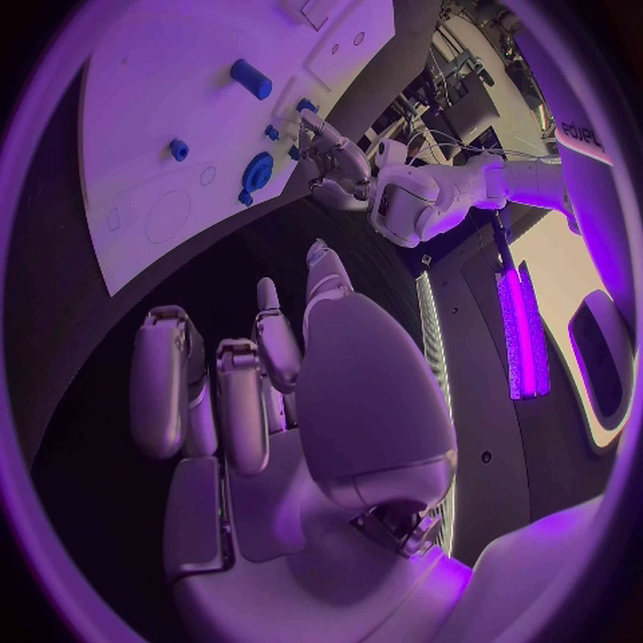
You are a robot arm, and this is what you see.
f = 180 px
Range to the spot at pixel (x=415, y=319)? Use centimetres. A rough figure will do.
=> 201
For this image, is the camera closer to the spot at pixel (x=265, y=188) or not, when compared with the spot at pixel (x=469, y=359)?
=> yep
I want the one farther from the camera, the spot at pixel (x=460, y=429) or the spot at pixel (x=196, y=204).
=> spot at pixel (x=460, y=429)
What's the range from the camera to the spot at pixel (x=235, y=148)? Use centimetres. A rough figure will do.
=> 17
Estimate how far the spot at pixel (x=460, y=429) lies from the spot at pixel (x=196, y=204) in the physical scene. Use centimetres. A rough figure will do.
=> 168
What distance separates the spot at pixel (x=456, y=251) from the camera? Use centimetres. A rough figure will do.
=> 217
